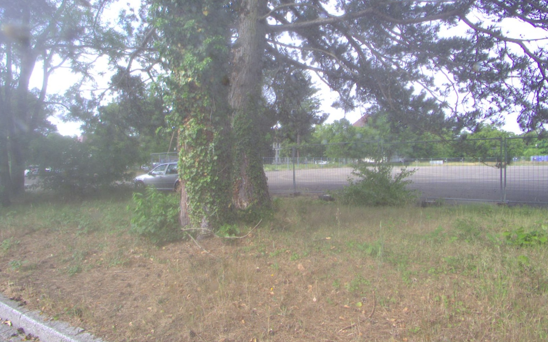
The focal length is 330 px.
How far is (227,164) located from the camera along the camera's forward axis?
4976 millimetres

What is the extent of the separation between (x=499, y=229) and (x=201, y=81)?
5344mm

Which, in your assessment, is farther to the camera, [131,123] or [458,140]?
[131,123]

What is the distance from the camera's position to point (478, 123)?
8430mm

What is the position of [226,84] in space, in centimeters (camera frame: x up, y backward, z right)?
(133, -531, -76)

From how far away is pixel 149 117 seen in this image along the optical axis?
11.9 m

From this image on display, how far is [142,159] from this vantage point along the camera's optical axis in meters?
13.4

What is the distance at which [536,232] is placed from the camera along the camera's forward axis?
15.6 ft

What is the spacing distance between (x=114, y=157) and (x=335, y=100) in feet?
27.6

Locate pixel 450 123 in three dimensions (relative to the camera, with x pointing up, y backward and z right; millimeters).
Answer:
(1276, -9435, 4910)

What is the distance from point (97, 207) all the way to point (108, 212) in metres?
2.26

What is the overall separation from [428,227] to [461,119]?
434 cm

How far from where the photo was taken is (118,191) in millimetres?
12537

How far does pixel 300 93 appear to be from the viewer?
1375 cm

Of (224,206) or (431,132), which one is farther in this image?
(431,132)

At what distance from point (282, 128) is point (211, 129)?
10.6 m

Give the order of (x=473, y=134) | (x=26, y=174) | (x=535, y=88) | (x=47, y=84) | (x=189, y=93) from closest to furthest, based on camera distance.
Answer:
(x=189, y=93) → (x=535, y=88) → (x=473, y=134) → (x=26, y=174) → (x=47, y=84)

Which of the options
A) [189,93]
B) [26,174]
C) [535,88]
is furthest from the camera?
[26,174]

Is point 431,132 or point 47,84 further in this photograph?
point 47,84

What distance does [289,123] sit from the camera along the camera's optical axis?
15450mm

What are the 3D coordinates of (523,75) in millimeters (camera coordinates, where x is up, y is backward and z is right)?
(1908, -7070, 5170)

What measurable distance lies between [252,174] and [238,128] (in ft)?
3.26

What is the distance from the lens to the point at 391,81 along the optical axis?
241 inches
